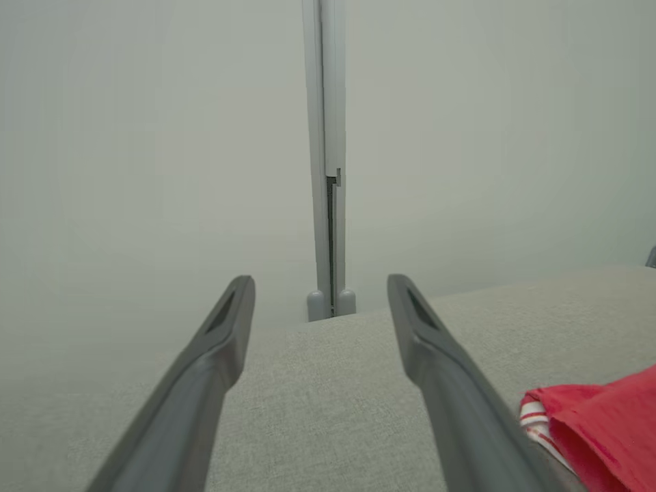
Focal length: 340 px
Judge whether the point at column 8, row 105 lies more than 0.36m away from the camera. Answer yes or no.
yes
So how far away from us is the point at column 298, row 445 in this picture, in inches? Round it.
10in
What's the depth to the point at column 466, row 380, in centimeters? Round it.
7cm
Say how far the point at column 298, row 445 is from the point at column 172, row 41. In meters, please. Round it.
0.58m
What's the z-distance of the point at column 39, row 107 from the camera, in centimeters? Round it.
50cm
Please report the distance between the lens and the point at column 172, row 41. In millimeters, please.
518mm
